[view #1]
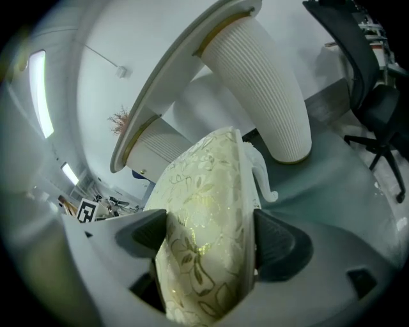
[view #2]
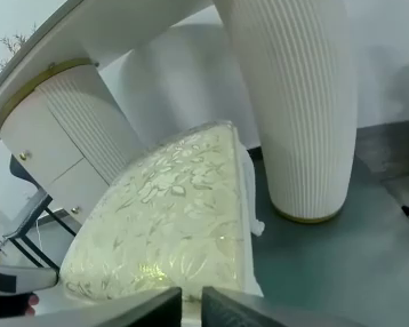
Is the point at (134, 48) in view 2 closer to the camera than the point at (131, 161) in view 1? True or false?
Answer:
false
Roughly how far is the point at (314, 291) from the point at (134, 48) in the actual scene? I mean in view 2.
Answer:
about 42.1 inches
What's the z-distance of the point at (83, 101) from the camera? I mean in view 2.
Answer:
about 16.2 inches
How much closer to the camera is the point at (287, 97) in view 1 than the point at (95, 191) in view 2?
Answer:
8.0 inches
